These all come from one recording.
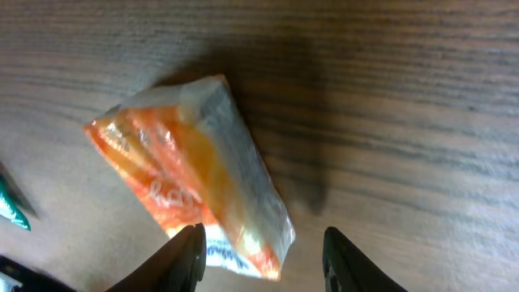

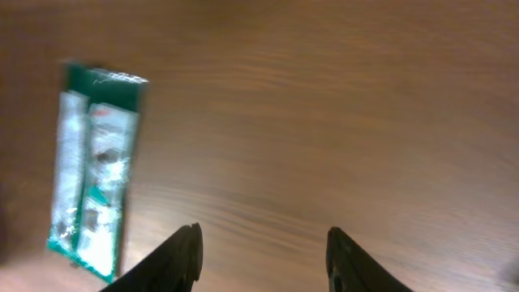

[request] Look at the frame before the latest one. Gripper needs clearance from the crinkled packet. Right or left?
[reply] right
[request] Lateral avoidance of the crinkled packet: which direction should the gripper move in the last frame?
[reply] right
